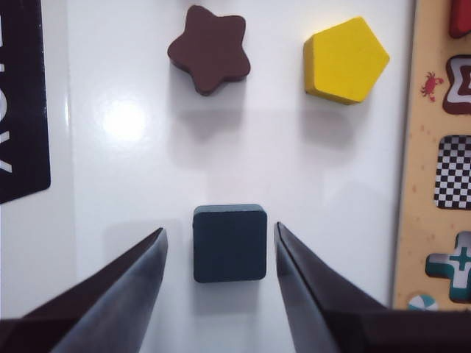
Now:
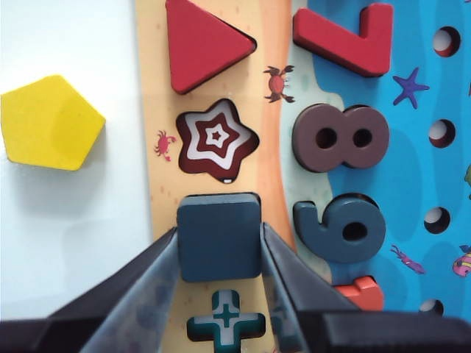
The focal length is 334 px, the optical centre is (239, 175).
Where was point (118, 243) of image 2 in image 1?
[370, 176]
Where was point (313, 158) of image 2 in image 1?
out of view
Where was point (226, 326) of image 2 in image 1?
[461, 269]
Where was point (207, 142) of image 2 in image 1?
[469, 86]
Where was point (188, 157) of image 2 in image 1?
[448, 99]
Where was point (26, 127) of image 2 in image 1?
[330, 61]
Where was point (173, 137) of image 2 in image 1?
[441, 79]
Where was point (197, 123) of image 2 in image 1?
[462, 67]
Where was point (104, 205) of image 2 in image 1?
[364, 140]
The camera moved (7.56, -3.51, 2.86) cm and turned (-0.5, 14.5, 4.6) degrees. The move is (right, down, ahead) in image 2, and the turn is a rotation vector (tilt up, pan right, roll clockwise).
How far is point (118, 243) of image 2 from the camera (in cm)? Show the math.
Same point in image 1: (370, 176)
Lens distortion: small
Corrected for the turn = (370, 176) rotated by (0.5, -14.5, -4.6) degrees = (279, 167)
Parallax in x = 279 - 118 = 161 px
Pixels from centre = 279 - 239 = 40 px
Depth = (focal length × move right - pixels from centre × move ahead) / parallax = (334 × 7.56 - 40 × 2.86) / 161 = (2525.04 - 114.4) / 161 = 2410.64 / 161 = 15.0 cm
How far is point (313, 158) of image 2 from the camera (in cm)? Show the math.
Same point in image 1: out of view, so can't triangulate
Depth by eye ≈ 13.8 cm
